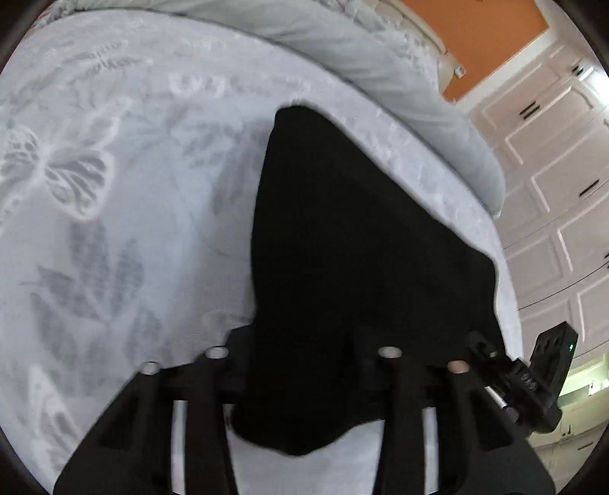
point [137, 109] z distance from camera ... 14.0 centimeters.
the pale grey-blue bedspread seen at [126, 198] camera depth ... 11.5 centimeters.
point [428, 104] distance from lens ... 45.8 centimeters.
farther one between point [160, 182] and point [461, 372] ... Point [160, 182].
depth of point [106, 201] ... 10.6 centimeters.
